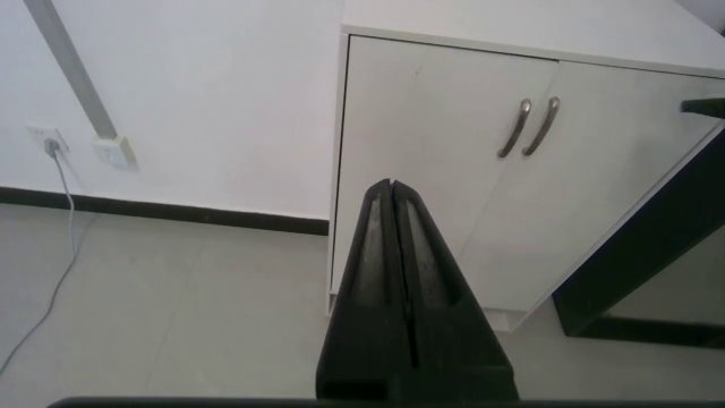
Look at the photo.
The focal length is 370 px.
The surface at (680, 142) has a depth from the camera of 0.43 meters.
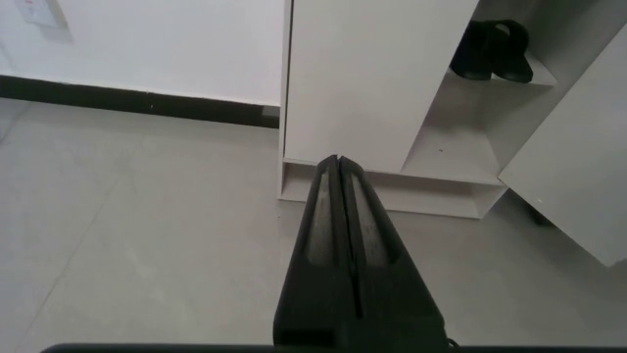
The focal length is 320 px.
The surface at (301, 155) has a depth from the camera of 0.54 meters.
